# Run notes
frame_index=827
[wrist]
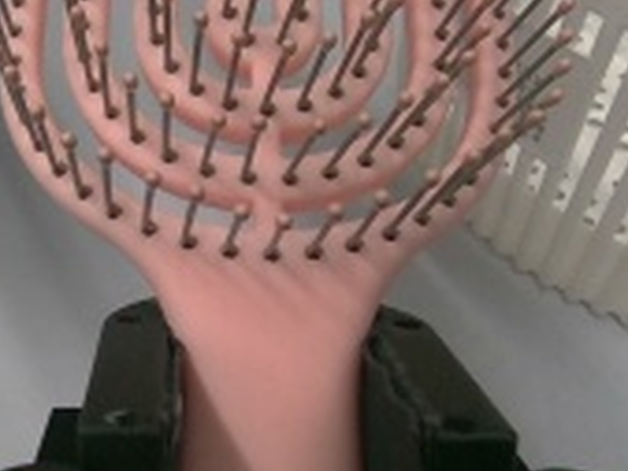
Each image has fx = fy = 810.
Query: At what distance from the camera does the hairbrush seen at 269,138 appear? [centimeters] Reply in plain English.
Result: Around 9.1 centimeters.
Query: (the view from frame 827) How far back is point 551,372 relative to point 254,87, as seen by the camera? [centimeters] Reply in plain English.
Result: Approximately 12.2 centimeters.
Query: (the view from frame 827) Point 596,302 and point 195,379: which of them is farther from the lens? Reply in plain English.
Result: point 596,302
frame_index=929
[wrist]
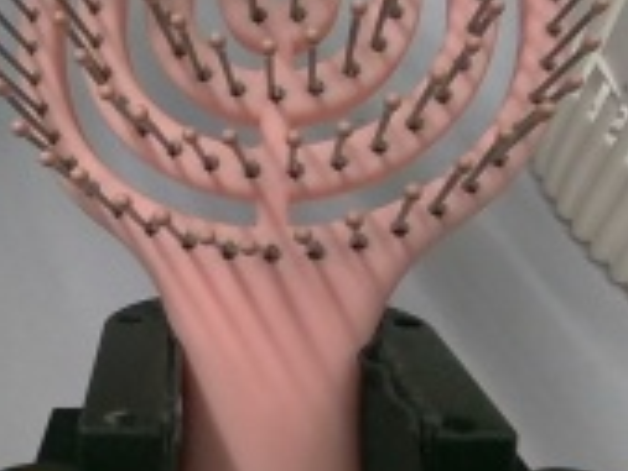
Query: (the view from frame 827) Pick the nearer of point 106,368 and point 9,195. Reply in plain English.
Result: Point 106,368 is nearer the lens.
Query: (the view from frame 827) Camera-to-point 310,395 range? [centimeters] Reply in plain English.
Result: Its depth is about 8.6 centimeters.
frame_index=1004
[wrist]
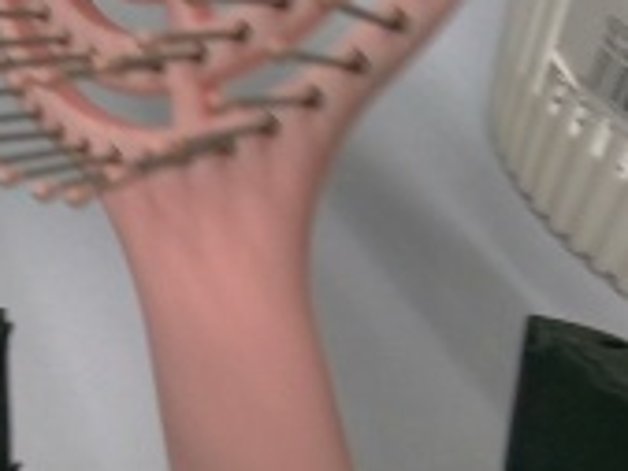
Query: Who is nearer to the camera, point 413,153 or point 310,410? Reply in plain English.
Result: Point 310,410 is the nearer one.
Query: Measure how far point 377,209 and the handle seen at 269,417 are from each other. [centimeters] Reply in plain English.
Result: They're about 14.4 centimeters apart.
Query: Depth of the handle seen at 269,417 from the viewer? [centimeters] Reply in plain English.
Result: Estimated at 8.5 centimeters.
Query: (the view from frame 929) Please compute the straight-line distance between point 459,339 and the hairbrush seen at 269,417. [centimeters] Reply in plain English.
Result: 12.1 centimeters
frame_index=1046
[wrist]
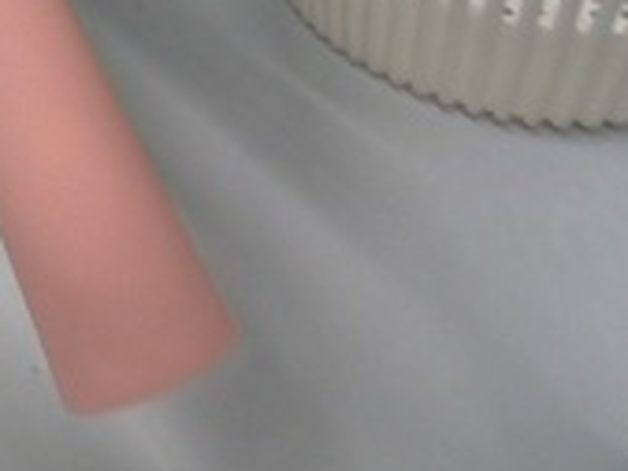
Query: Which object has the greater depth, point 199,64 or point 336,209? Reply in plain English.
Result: The more distant is point 199,64.
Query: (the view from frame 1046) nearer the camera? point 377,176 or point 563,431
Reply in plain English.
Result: Point 563,431 sits closer.
